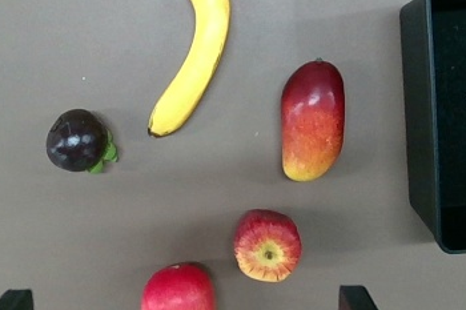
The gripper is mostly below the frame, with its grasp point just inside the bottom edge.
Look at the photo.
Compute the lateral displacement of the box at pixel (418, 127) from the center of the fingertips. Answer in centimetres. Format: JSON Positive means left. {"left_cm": -19.7}
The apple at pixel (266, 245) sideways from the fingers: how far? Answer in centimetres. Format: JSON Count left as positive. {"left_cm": -5.3}
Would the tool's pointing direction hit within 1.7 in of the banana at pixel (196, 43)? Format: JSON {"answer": false}
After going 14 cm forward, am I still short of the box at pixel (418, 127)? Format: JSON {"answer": true}
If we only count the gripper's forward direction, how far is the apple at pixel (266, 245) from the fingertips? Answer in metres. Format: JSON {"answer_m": 0.327}
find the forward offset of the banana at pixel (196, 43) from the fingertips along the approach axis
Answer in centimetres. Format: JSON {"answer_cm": 35.2}
